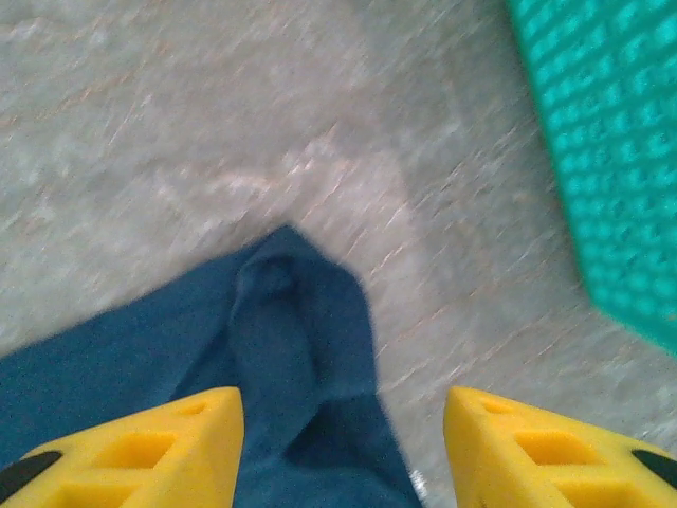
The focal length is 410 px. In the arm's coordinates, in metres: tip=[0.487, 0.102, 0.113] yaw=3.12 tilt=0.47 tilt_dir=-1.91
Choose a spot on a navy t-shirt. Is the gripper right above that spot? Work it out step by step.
Navy t-shirt: pixel (286, 349)
Spot straight below the gripper: (312, 329)
Error right in the image: about -0.011 m
Error up in the image: about -0.008 m
Image right, in the arm's axes = (cos(yaw), sin(yaw)) = (cos(3.12), sin(3.12)) = (-1.000, 0.022)
Image up, in the arm's axes = (-sin(yaw), cos(yaw)) = (-0.022, -1.000)
Move = error right * image right + error up * image up = -0.011 * (-1.000, 0.022) + (-0.008) * (-0.022, -1.000) = (0.011, 0.008) m
New position = tip + move = (0.487, 0.102) + (0.011, 0.008) = (0.498, 0.110) m
Distance to move = sqrt(0.011^2 + 0.008^2) = 0.014 m
Lined up (within 0.02 m)? 0.014 < 0.02, so yes
